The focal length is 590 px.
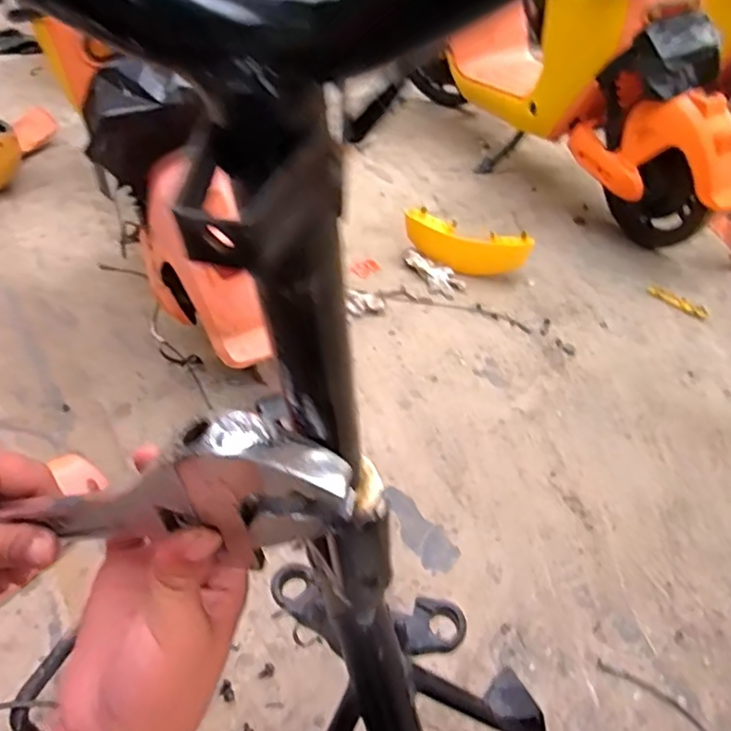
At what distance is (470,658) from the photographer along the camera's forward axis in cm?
77.2

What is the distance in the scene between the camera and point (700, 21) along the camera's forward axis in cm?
138.7

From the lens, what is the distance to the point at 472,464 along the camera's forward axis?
1.032 metres

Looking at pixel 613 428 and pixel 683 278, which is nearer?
pixel 613 428

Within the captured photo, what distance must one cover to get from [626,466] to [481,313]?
1.630ft

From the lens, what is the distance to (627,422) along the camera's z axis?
1132mm

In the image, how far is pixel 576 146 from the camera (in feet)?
5.462

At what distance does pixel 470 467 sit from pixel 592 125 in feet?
3.739

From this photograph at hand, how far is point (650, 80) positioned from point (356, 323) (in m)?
0.942

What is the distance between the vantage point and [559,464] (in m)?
1.036

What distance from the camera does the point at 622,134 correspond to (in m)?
1.513

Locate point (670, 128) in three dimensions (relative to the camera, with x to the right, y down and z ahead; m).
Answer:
(0.726, -0.565, 1.410)

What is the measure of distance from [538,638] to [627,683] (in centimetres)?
11.9

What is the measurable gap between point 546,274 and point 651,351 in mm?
331

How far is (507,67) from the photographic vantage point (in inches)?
79.84

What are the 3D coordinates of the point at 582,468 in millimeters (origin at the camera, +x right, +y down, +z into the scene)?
(381, 181, 1040)

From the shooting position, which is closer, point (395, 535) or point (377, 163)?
point (395, 535)

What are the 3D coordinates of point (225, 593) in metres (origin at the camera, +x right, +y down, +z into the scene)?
(-0.072, 0.117, 0.304)

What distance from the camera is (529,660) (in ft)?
2.543

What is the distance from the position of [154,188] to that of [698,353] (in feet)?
3.843

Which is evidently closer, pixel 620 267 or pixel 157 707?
pixel 157 707

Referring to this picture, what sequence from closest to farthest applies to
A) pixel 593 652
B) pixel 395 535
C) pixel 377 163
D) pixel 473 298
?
pixel 593 652 → pixel 395 535 → pixel 473 298 → pixel 377 163

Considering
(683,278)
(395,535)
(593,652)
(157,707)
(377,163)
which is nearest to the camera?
(157,707)
